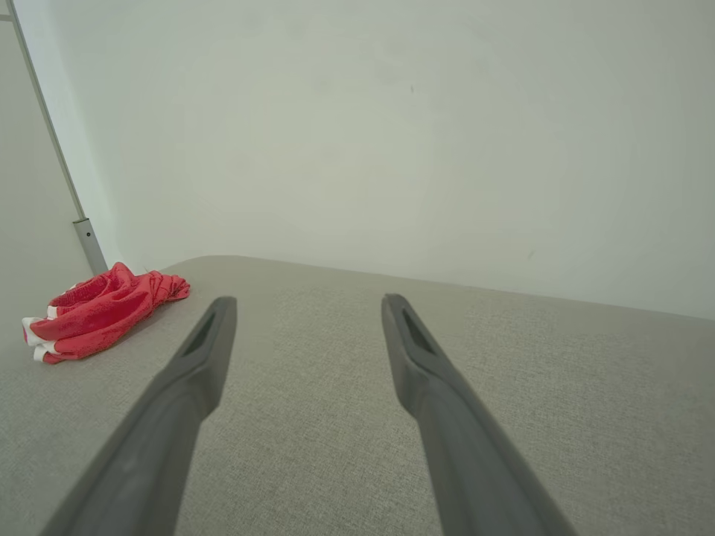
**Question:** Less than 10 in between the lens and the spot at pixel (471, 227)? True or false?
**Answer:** False

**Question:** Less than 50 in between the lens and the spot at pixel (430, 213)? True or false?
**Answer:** True

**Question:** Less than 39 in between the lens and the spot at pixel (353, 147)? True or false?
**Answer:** True

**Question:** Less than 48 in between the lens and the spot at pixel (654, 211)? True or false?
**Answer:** True

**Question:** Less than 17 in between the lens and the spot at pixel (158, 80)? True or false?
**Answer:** False

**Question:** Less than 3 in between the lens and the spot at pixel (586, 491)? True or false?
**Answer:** False

